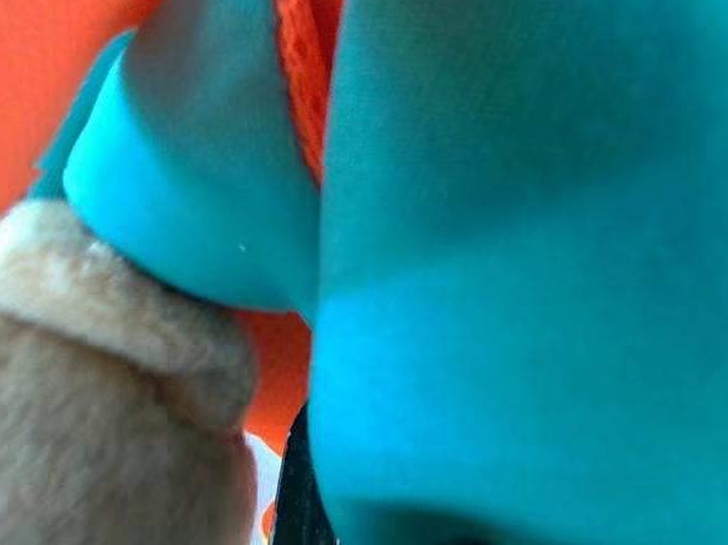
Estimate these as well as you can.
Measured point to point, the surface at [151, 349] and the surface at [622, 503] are 2.3 inches apart.
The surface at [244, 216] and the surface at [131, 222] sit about 0.6 inches from each other.
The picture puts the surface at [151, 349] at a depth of 2.5 inches.
